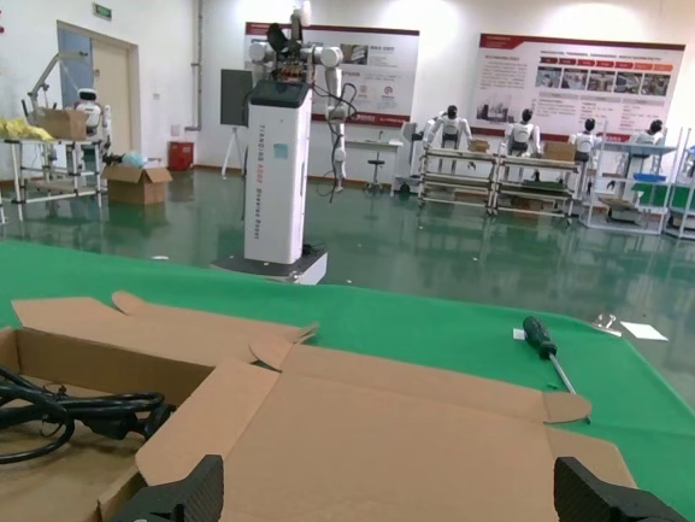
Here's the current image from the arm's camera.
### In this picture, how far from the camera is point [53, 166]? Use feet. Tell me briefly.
16.1 feet or so.

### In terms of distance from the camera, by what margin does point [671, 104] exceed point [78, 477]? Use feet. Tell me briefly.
About 17.9 feet further away.

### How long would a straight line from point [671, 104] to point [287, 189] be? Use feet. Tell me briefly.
I get 18.6 feet.

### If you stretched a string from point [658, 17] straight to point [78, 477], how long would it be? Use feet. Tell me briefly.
My estimate is 24.1 feet.

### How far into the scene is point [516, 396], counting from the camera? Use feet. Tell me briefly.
The camera is 1.6 feet from point [516, 396].

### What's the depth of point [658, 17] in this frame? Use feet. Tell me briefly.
About 18.6 feet.

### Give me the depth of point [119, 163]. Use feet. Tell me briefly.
17.1 feet from the camera.

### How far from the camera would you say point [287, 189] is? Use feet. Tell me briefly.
8.2 feet from the camera.

